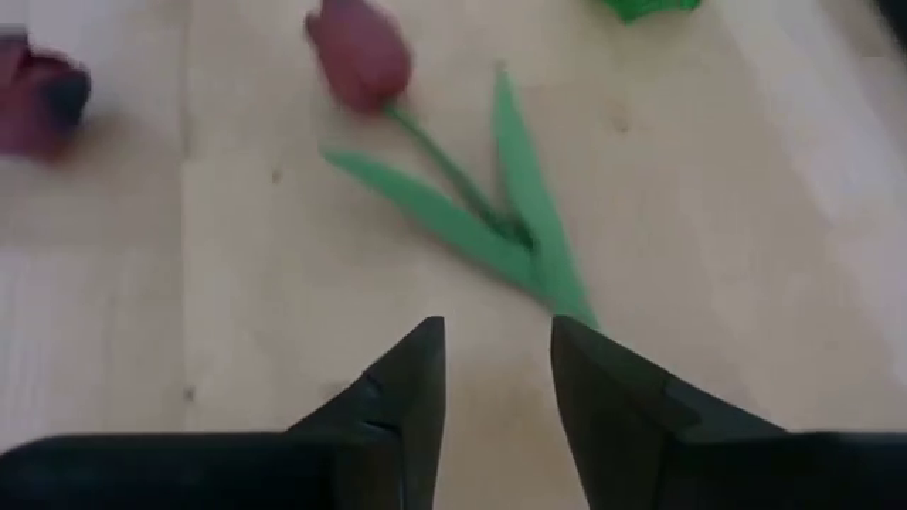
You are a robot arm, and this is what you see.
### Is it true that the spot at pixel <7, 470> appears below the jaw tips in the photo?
Yes.

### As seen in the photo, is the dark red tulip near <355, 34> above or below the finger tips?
The dark red tulip near <355, 34> appears above the finger tips in the photo.

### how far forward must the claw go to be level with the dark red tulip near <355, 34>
Still 0.084 metres.

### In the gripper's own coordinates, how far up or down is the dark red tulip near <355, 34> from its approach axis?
Move 0.073 metres up.

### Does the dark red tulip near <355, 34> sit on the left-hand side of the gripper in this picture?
yes

